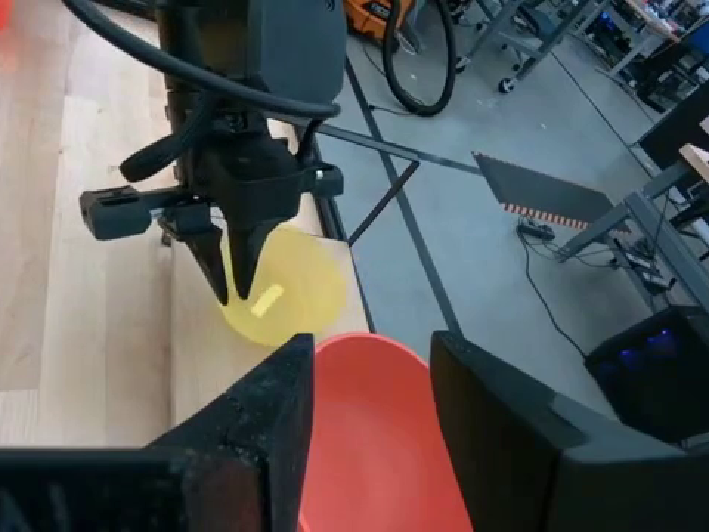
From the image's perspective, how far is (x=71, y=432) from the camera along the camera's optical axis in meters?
0.339

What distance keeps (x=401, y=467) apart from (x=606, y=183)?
3904mm

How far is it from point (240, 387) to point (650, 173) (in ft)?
16.638

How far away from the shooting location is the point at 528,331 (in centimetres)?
217.4

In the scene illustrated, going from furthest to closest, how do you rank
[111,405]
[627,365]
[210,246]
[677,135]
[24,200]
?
1. [677,135]
2. [627,365]
3. [24,200]
4. [111,405]
5. [210,246]

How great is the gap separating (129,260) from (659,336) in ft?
7.307

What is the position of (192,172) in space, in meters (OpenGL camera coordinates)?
(-0.106, 0.061, -0.305)

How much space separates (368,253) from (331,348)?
5.373 ft

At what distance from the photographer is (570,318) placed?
95.42 inches

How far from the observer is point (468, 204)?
252.5cm

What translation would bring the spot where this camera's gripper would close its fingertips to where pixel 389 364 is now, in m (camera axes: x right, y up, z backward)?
(0.020, -0.048, -0.218)

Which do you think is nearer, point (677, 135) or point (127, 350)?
point (127, 350)

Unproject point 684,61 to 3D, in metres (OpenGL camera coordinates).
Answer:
(3.222, 2.003, -4.848)

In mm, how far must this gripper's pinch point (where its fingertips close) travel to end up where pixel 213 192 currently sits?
221

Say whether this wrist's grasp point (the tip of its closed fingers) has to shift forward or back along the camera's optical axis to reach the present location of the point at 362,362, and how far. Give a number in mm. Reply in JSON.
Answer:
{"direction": "forward", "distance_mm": 209}

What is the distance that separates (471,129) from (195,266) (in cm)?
288.3

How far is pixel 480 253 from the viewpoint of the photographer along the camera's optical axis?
233.8cm

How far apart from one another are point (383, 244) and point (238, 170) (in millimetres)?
1734

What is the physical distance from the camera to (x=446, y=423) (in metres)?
0.095

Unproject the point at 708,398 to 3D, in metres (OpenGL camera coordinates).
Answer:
(1.369, -0.514, -1.919)

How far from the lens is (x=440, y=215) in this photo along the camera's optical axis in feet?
7.669

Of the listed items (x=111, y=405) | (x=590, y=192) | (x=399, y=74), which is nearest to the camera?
(x=111, y=405)

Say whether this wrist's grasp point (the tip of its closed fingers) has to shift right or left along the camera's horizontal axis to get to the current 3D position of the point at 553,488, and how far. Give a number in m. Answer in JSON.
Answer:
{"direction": "right", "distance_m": 0.021}

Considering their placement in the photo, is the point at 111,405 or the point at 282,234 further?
the point at 282,234

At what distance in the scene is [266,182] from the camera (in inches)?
10.83

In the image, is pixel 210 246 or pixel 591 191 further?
pixel 591 191

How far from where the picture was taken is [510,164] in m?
3.023
